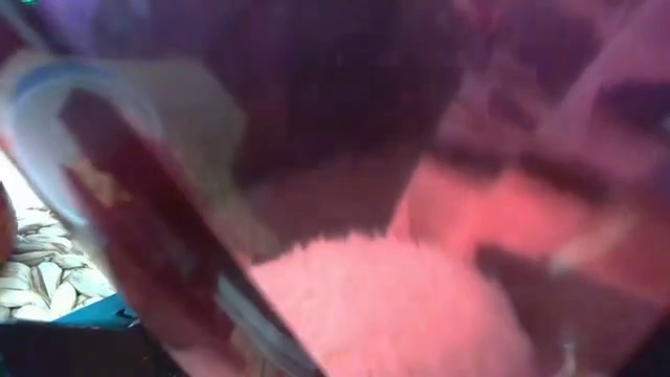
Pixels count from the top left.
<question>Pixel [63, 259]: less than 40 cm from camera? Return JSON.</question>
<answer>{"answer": true}</answer>
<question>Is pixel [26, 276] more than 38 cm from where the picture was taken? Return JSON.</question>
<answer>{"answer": false}</answer>
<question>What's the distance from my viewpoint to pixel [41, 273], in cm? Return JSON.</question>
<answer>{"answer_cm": 20.7}</answer>
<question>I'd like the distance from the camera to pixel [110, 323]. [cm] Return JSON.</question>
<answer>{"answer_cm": 5.9}</answer>
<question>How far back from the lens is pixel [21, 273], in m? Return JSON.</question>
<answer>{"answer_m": 0.206}</answer>
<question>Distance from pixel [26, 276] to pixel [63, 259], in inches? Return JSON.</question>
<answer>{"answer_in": 0.8}</answer>
